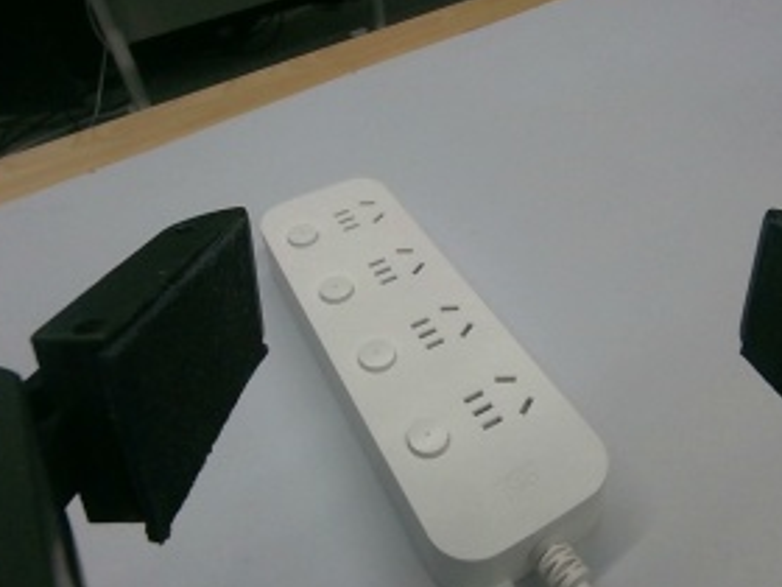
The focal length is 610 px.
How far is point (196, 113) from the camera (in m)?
0.48
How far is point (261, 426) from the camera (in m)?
0.25
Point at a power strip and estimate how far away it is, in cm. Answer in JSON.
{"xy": [428, 375], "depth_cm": 23.2}
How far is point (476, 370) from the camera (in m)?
0.23
